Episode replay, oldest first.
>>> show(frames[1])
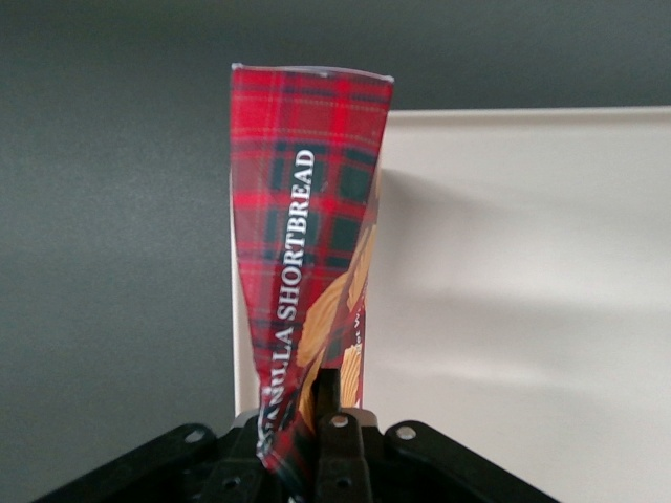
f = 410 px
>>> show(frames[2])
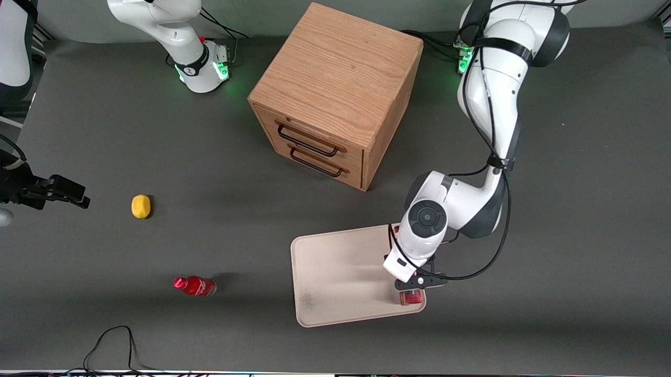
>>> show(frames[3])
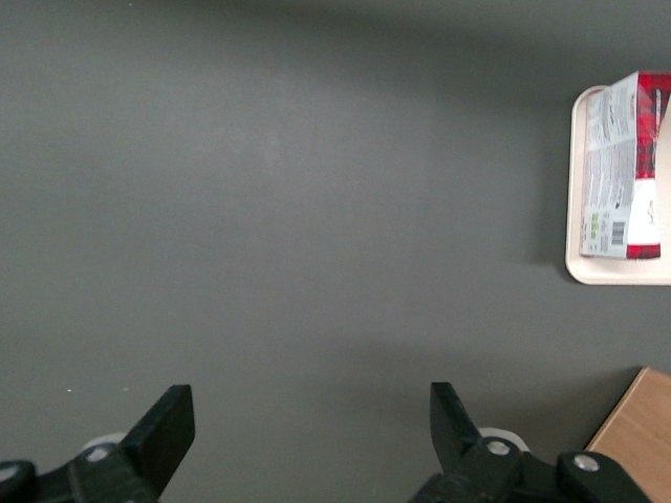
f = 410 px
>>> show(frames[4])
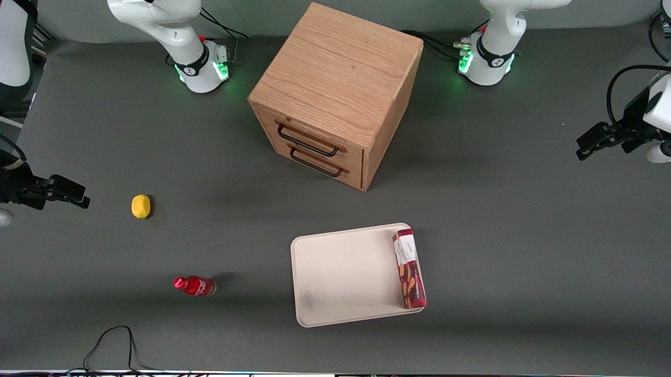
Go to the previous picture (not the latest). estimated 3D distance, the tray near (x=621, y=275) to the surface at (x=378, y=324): 34 cm
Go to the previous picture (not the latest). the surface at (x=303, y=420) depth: 58 cm
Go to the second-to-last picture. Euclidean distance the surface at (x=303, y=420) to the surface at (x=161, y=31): 57 cm
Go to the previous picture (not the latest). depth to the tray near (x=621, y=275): 56 cm
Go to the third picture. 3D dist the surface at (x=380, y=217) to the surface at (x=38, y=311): 50 cm
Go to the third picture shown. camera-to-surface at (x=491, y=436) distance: 11 cm
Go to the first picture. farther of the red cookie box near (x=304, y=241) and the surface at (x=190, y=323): the surface at (x=190, y=323)
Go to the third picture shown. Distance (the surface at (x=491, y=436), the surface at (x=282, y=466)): 56 cm
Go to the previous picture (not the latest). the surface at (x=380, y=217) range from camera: 56 cm
